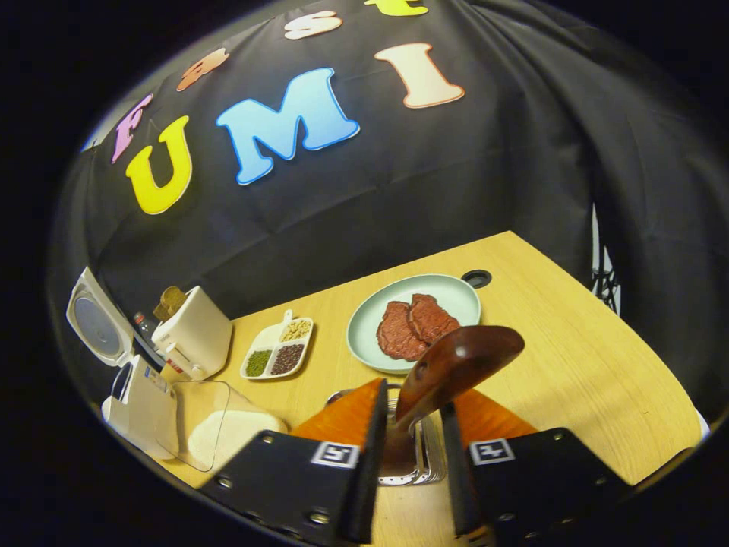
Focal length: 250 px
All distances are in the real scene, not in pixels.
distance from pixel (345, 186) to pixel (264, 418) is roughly 0.571 meters
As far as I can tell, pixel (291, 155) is 0.542 meters from the camera.
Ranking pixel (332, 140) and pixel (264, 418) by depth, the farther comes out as pixel (332, 140).
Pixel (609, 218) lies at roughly 0.356 meters from the camera.
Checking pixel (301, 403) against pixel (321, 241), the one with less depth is pixel (301, 403).
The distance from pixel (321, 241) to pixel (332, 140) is 0.305 meters.
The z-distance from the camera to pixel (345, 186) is 0.575 meters.
